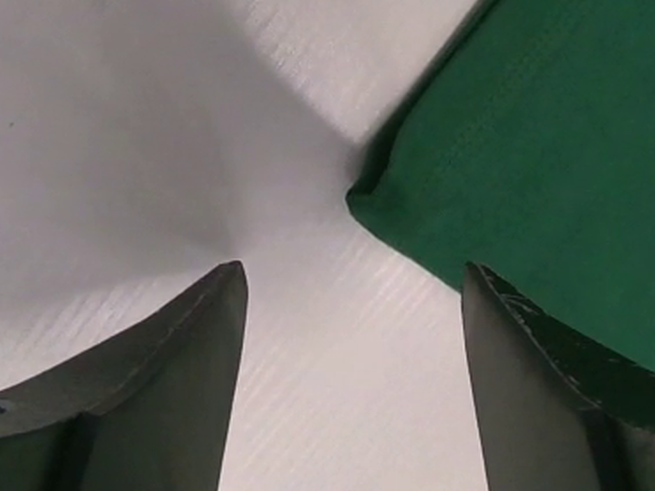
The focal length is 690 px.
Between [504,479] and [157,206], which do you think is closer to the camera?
[504,479]

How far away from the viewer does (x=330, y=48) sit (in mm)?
141

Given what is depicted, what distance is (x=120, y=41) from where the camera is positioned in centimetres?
12.4

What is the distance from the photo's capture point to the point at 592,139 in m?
0.183

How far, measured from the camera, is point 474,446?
0.229 metres

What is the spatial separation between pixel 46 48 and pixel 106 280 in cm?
4.9

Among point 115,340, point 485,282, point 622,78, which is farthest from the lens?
point 622,78

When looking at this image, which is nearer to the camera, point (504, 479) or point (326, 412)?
point (504, 479)

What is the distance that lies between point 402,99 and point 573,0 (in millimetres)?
49

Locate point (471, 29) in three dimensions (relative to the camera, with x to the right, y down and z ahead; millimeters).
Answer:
(33, -49, 152)

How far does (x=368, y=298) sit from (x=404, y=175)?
1.39 inches

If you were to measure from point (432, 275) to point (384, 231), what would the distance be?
2.3 cm

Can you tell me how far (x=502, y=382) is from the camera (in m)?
0.107

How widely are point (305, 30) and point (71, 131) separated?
49mm

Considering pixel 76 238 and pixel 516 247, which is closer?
pixel 76 238

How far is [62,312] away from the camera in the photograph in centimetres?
14.6

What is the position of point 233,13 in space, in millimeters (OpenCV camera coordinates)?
(-18, -44, 129)

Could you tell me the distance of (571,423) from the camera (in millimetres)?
73

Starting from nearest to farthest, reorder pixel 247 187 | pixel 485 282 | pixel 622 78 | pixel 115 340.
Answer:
pixel 115 340
pixel 485 282
pixel 247 187
pixel 622 78

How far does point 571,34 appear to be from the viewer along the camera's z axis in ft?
0.537

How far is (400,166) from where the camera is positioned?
161mm

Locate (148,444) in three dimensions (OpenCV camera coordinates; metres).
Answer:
(-0.021, 0.024, 0.085)

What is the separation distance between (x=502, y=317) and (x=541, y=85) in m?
0.081
